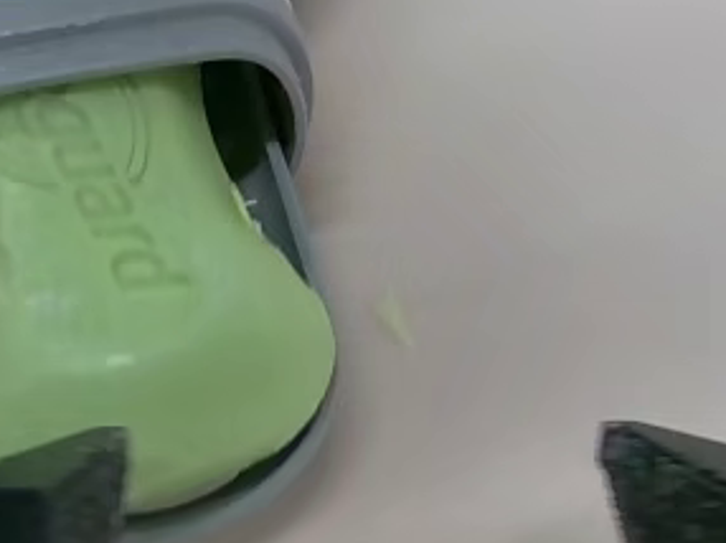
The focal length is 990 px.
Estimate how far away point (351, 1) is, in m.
0.175
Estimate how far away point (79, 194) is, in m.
0.125
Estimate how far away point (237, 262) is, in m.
0.126
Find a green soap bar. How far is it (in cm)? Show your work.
Pixel: (130, 303)
Endpoints: (95, 83), (158, 507)
Size in the image = √((158 − 95)² + (507 − 83)²) = 429 px
Physical size ≈ 5.6 cm
Depth = focal length × physical size / size in the image = 990 × 5.6 / 429 = 12.9 cm
